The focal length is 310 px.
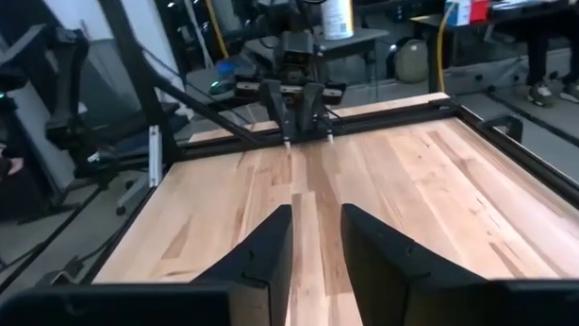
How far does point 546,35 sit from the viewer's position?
2874 millimetres

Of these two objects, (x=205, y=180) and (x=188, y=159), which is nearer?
(x=205, y=180)

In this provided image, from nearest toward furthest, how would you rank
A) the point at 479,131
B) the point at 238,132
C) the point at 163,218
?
the point at 163,218, the point at 479,131, the point at 238,132

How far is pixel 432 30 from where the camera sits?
2947 mm

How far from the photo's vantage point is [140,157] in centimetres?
86.2

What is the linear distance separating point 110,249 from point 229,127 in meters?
0.387

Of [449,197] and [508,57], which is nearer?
[449,197]

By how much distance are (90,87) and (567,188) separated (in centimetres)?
302.1

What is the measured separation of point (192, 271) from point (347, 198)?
28.4cm

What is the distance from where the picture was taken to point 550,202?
1.474 feet

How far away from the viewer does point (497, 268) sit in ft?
1.217

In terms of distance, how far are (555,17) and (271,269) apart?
152.59 inches

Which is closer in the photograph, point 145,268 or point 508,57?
point 145,268

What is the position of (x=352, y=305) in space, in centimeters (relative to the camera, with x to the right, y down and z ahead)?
(7.6, 17.1, 36.6)

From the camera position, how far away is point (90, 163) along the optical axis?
844mm

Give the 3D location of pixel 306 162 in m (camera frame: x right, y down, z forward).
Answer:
(0.038, -0.002, 0.699)

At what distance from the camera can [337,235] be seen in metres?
0.475

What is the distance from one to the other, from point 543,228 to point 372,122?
449 millimetres

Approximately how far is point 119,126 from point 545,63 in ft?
13.074

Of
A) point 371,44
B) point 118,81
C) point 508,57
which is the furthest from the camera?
point 508,57

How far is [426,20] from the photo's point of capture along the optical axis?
301.6 cm

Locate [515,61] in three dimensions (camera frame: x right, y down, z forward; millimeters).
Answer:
(2775, -1241, 3708)

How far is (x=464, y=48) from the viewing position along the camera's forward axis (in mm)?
3985
